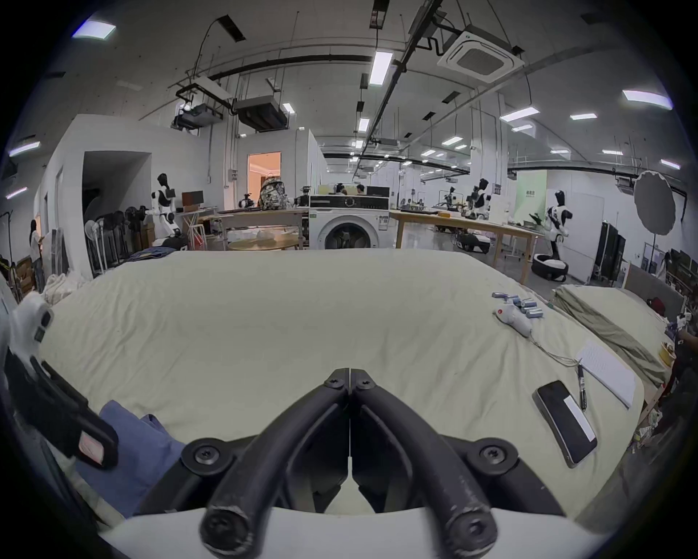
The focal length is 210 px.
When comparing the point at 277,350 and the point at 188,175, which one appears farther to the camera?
the point at 188,175

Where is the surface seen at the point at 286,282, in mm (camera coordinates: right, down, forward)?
(-193, 10, 618)

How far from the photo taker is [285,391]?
26.3cm

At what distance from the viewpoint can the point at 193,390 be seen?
0.754ft

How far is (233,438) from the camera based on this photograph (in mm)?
179

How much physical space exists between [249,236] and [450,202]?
5.967m

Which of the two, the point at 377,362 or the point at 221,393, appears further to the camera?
the point at 377,362

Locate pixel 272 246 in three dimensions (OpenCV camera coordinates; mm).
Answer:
(-647, -277, 1660)

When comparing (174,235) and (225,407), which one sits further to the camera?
(174,235)

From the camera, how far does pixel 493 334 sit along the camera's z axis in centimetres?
37.6

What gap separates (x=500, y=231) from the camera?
4.921 feet

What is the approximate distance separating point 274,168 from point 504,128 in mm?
7571

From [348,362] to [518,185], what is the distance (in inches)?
231.36

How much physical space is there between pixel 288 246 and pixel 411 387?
159.3 centimetres

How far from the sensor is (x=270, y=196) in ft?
5.085

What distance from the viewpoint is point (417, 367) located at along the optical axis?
31.0cm

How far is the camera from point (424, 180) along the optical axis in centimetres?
693.0

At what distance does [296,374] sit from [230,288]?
1.310ft

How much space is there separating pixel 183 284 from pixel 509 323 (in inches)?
38.33

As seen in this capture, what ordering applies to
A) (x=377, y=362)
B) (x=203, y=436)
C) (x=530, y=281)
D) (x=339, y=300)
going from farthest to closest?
(x=530, y=281), (x=339, y=300), (x=377, y=362), (x=203, y=436)

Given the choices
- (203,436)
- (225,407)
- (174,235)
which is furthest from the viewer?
(174,235)

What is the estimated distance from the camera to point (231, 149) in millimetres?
4738

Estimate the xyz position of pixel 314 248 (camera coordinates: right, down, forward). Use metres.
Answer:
(-0.261, -0.235, 1.527)
